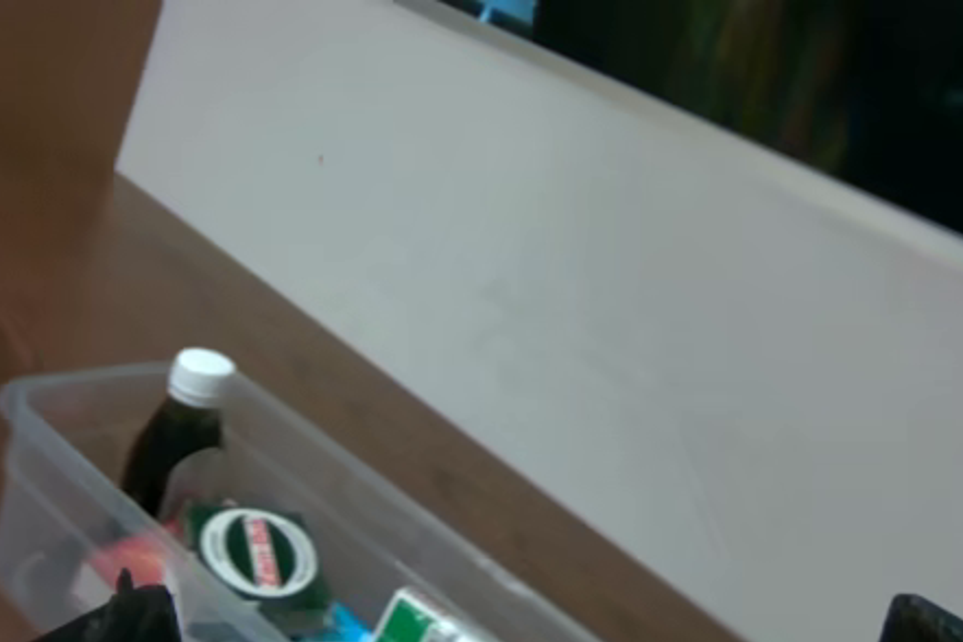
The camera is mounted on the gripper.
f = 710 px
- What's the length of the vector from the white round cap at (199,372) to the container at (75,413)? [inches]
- 2.3in
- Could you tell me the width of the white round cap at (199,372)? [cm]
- 2.7cm
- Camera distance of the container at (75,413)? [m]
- 0.336m
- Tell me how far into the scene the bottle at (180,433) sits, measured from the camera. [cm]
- 36.6cm
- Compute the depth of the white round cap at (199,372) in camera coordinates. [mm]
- 358mm
